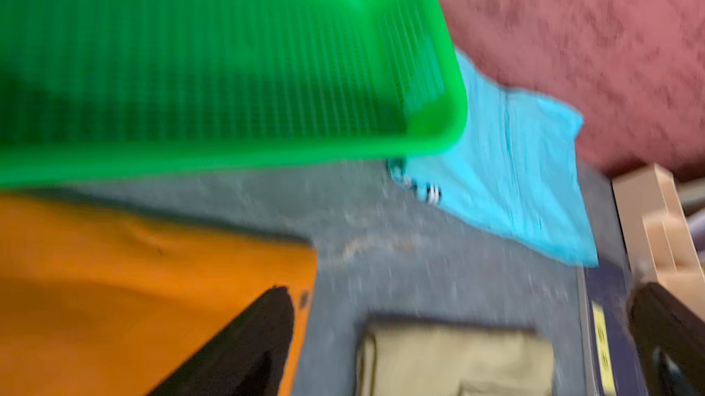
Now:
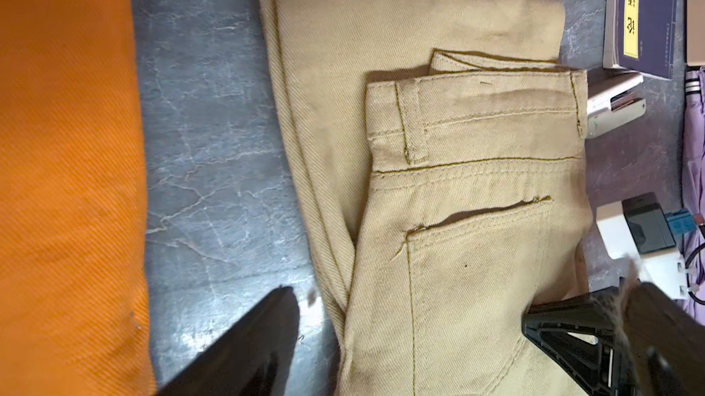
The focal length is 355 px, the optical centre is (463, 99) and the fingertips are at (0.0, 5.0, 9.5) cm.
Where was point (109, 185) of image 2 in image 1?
out of view
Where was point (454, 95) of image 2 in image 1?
out of view
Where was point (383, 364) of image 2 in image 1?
out of view
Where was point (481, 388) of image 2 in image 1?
out of view
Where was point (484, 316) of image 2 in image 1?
out of view
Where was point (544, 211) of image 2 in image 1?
out of view
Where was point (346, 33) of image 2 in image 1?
[410, 372]
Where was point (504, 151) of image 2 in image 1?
out of view
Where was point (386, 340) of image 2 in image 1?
out of view
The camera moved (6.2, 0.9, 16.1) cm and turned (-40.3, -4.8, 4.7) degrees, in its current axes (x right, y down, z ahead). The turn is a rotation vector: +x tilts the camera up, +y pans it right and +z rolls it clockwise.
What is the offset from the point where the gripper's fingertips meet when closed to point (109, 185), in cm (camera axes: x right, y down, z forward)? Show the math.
Same point in image 1: out of view, so can't triangulate
Depth by eye ≈ 14.9 cm
Right of the camera ≈ -14.9 cm
Down from the camera ≈ 3.4 cm
From the fingertips = (right, down, depth) - fingertips = (-14.9, 3.4, 14.9) - (0.0, 5.0, 9.5) = (-14.9, -1.6, 5.4) cm
Between the fingers? no
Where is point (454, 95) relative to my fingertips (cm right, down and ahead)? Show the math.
Same point in image 1: out of view, so can't triangulate
Depth by eye ≈ 24.8 cm
Right of the camera = (x - centre x) · depth / focal length = (454 - 463) · 24.8 / 355 = -0.6 cm
Down from the camera = (y - centre y) · depth / focal length = (95 - 99) · 24.8 / 355 = -0.3 cm
From the fingertips = (right, down, depth) - fingertips = (-0.6, -0.3, 24.8) - (0.0, 5.0, 9.5) = (-0.6, -5.3, 15.3) cm
Between the fingers? no
